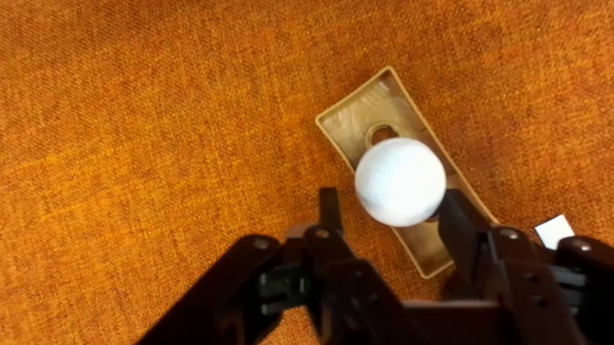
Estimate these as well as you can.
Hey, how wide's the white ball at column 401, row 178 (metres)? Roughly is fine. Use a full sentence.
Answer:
For the white ball at column 401, row 178, the width is 0.04 metres.
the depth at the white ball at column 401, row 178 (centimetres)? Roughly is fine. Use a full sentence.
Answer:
Seen from the camera, the white ball at column 401, row 178 lies at a depth of 16 centimetres.
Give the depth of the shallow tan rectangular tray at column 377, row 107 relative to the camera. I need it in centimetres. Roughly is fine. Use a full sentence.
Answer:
The estimated depth of the shallow tan rectangular tray at column 377, row 107 from the camera is 19 centimetres.
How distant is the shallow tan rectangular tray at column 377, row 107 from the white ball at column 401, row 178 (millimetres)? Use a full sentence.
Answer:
The shallow tan rectangular tray at column 377, row 107 lies at a distance from the white ball at column 401, row 178 of about 45 millimetres.
